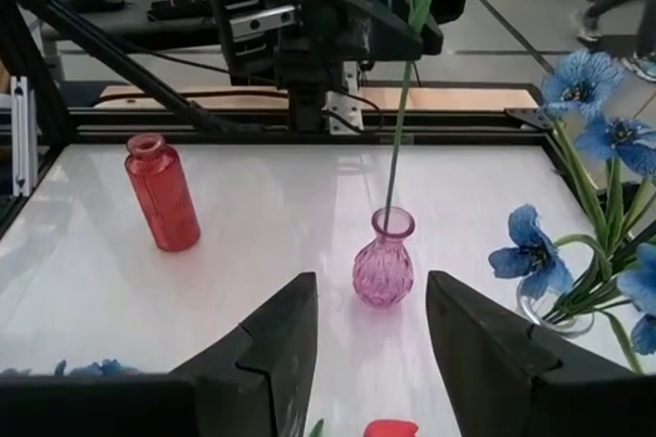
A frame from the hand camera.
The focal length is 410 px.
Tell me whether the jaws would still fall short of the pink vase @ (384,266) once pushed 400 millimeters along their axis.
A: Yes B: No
B
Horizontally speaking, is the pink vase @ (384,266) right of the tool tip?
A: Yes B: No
A
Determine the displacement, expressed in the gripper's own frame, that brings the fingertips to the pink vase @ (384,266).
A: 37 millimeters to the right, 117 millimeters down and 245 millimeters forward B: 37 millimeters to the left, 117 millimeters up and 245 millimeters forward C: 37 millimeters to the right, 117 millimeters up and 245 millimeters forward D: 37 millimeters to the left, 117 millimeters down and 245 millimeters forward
A
